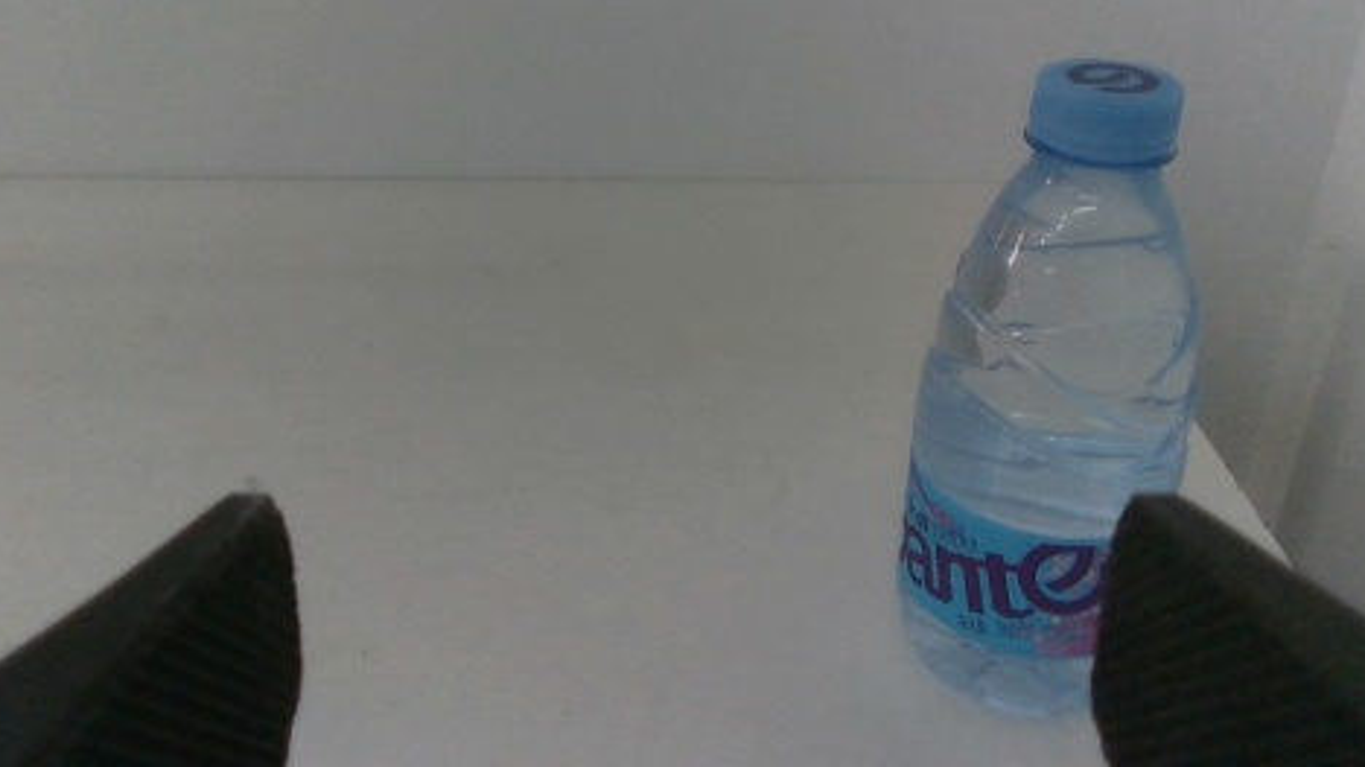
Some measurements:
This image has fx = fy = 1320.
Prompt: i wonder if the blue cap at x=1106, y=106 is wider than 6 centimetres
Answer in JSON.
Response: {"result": false}

